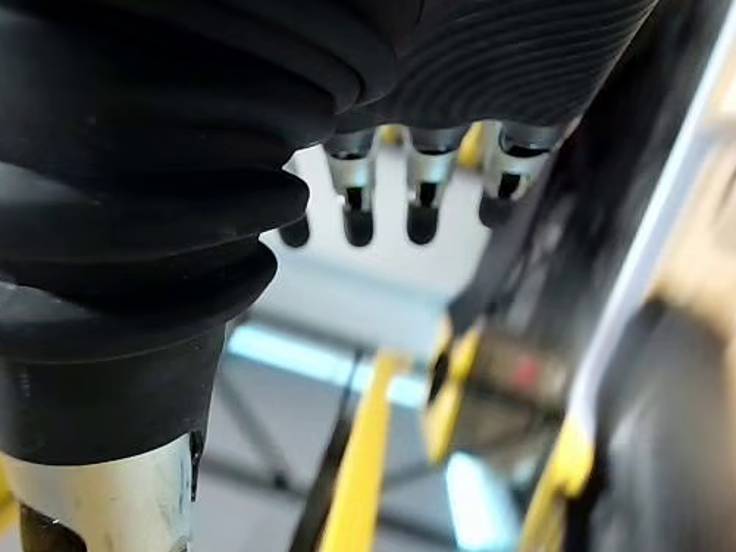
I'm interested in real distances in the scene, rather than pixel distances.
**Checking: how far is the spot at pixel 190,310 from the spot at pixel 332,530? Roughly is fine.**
23 inches

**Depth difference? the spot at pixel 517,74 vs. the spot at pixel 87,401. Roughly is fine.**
1 inch

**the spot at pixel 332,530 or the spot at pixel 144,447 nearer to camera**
the spot at pixel 144,447

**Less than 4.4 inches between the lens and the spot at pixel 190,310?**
yep

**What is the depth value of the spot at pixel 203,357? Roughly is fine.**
3 inches

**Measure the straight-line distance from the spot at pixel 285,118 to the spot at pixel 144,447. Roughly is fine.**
2 inches

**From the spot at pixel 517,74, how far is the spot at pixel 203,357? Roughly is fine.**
3 inches

